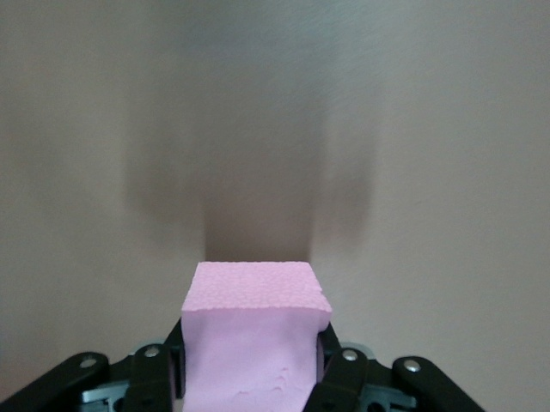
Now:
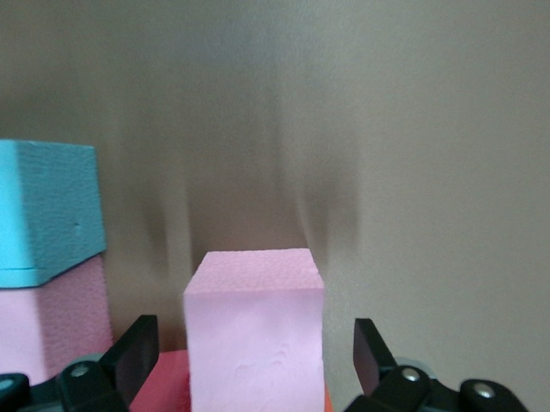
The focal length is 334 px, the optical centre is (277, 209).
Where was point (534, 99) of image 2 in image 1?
[398, 278]
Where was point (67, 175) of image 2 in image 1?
out of view
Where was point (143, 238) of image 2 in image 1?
[32, 355]
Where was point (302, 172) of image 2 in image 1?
[176, 317]
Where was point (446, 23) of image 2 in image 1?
[317, 203]
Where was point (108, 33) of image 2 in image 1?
[18, 182]
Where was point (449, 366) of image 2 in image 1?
out of view
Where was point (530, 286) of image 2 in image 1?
out of view
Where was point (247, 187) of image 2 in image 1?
[126, 324]
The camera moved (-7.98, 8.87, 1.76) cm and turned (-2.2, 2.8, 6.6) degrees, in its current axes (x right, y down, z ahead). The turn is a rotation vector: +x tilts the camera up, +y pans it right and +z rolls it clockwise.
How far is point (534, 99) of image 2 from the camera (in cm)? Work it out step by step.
Same point in image 1: (398, 278)
Lens distortion: small
With the camera's turn undone = (398, 278) rotated by (2.2, -2.8, -6.6) degrees = (385, 251)
Parallax in y = 251 - 99 = 152 px
Pixels from centre = 251 - 209 = 42 px
Depth = (focal length * move down - pixels from centre * move ahead) / parallax = (334 * 8.87 - 42 * 1.76) / 152 = (2962.58 - 73.92) / 152 = 2888.66 / 152 = 19.0 cm
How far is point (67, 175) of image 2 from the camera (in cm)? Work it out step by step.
Same point in image 1: out of view, so can't triangulate
Depth by eye: about 15.9 cm
